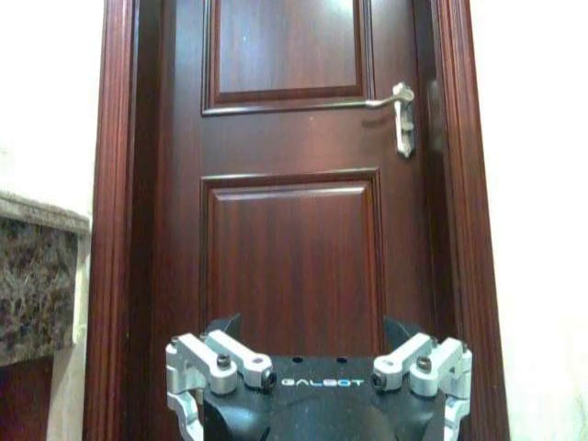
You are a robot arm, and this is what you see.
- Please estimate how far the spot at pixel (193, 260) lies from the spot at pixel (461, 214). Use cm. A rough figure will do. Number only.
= 64
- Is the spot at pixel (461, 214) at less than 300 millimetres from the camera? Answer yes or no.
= No.
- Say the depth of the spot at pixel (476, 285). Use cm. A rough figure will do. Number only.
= 61
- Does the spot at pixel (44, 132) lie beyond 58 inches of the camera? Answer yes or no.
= No.
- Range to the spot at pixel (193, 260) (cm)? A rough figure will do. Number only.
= 77
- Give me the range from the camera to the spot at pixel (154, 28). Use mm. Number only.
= 810
